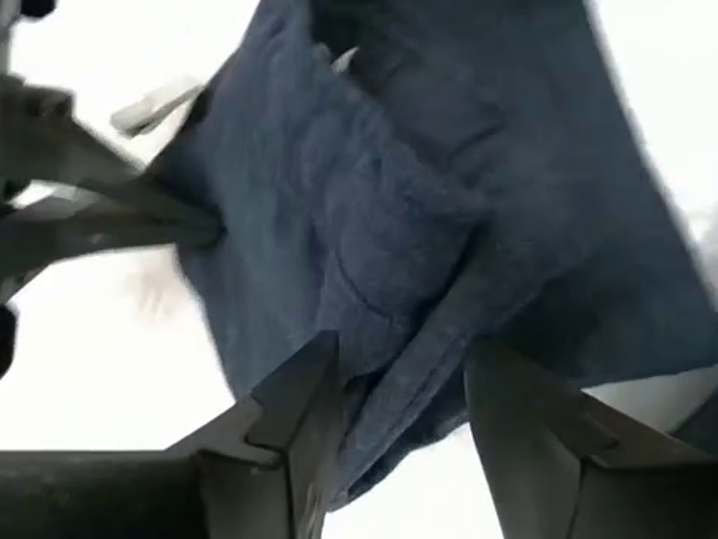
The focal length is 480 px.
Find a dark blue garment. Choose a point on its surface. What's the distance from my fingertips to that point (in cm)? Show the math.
Where the fingertips would meet: at (404, 353), depth: about 10.9 cm
Dark blue garment: at (428, 184), depth: about 12.6 cm
Forward = object depth - fingertip depth = 12.6 - 10.9 = 1.7 cm
Right of the fingertips: about 0.8 cm
Down from the fingertips: about -4.1 cm
Distance = sqrt(forward^2 + right^2 + down^2) = sqrt(1.7^2 + 0.8^2 + (-4.1)^2) = 4.5 cm
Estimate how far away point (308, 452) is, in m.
0.07
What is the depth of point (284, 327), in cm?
16.3
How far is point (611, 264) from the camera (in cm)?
14.1
